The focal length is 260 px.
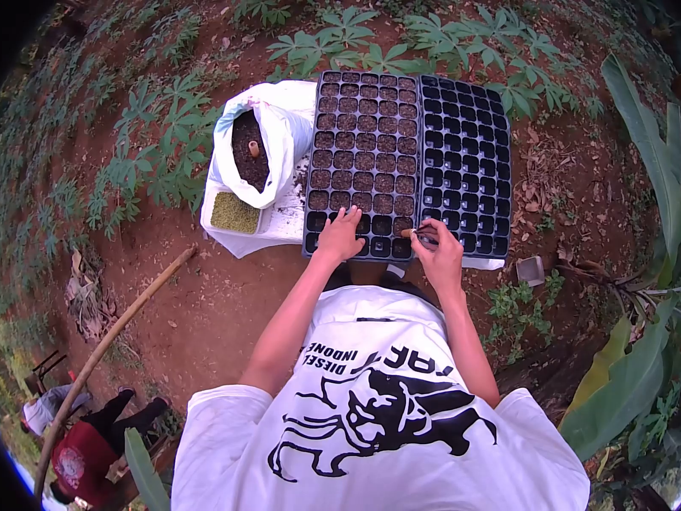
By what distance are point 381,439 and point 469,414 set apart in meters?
0.105

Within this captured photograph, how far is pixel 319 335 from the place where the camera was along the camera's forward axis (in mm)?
362

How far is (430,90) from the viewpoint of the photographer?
0.594 meters

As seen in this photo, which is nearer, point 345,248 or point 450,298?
point 450,298

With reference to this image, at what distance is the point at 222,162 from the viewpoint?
0.537 m

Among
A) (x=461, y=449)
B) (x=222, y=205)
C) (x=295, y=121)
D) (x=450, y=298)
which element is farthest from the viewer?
(x=222, y=205)

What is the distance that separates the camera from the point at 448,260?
413 mm

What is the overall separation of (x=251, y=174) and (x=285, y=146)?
0.334ft

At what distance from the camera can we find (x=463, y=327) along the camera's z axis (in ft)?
1.303

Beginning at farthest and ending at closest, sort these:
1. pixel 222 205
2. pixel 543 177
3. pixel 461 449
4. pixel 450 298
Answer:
pixel 543 177
pixel 222 205
pixel 450 298
pixel 461 449

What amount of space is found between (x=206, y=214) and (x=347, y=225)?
0.399 meters

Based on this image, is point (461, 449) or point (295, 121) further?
point (295, 121)

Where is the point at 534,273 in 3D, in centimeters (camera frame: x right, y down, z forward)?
(111.1, 9.6, 120.0)

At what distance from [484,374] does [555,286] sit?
715 millimetres

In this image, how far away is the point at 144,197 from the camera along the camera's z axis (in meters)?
1.363

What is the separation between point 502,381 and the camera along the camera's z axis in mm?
1389

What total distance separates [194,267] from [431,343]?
1.543 meters

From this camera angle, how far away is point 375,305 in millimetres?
452

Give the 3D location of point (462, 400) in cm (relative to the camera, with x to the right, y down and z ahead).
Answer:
(13.9, 16.8, 24.5)

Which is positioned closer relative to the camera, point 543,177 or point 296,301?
point 296,301

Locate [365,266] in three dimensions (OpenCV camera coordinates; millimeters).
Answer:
(132, 57, 1394)

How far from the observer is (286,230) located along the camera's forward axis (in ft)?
2.199

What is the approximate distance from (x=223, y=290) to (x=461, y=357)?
147.7cm
